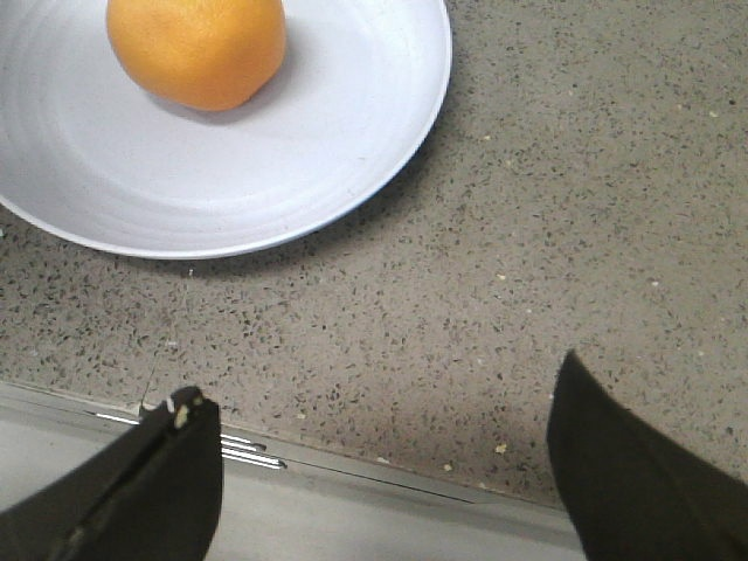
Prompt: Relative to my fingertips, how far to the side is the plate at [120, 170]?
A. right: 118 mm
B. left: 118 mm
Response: B.

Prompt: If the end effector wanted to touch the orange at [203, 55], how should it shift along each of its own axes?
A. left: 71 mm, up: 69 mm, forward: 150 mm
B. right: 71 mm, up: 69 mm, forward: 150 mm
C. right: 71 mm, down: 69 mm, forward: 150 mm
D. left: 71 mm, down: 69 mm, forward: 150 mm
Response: A.

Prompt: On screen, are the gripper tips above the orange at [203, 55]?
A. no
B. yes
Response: A.

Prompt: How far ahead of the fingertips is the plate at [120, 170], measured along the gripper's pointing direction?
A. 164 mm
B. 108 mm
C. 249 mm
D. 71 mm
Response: A.

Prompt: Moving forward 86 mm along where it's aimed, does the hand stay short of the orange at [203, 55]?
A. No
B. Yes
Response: B.

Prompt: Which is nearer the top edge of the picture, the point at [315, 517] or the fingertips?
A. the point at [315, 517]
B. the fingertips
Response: B.

